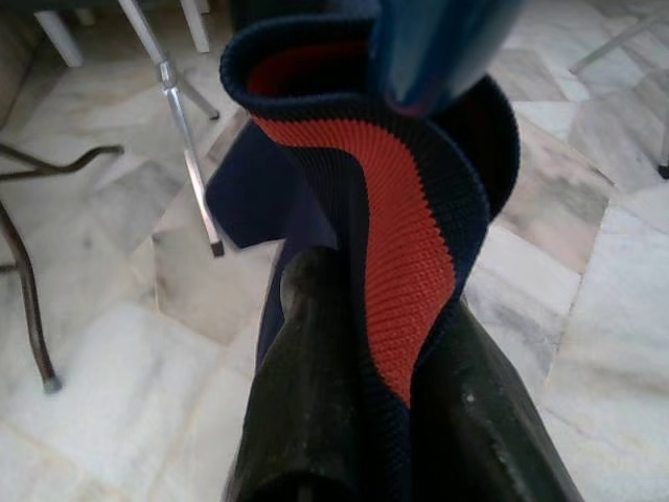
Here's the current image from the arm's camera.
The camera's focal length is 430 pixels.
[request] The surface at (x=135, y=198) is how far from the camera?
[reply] 100.3 centimetres.
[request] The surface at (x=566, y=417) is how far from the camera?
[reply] 74.2 centimetres.
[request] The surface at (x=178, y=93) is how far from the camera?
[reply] 80.0 centimetres.
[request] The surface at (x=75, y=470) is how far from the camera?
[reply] 71.1 centimetres.
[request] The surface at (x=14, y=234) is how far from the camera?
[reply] 73.7 centimetres.
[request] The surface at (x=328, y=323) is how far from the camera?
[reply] 6.3 centimetres.
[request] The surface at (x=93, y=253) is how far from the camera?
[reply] 91.9 centimetres.
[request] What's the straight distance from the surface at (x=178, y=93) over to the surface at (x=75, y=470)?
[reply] 69.0 centimetres.
